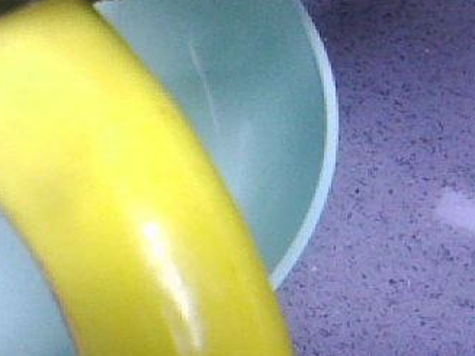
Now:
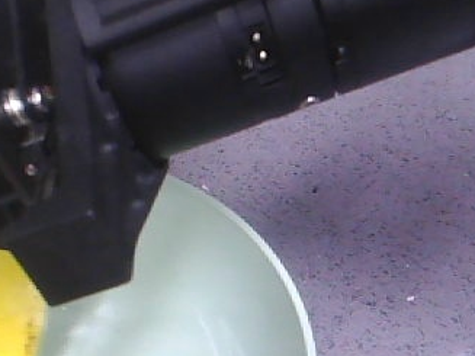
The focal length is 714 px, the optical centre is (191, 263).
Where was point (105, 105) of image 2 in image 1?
out of view
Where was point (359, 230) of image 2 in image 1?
[373, 9]
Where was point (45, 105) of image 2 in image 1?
out of view
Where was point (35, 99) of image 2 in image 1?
out of view
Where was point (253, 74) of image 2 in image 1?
moved
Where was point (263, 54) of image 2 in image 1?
out of view
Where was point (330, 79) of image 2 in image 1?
moved
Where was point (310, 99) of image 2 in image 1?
moved
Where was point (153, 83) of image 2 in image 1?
out of view
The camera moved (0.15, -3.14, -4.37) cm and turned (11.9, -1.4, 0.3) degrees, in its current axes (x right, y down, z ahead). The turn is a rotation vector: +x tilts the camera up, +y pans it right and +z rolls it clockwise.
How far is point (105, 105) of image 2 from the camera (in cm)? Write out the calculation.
In image 1: out of view, so can't triangulate
Depth ≈ 17.2 cm
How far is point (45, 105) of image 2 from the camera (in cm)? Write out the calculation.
In image 1: out of view, so can't triangulate
Depth ≈ 17.0 cm
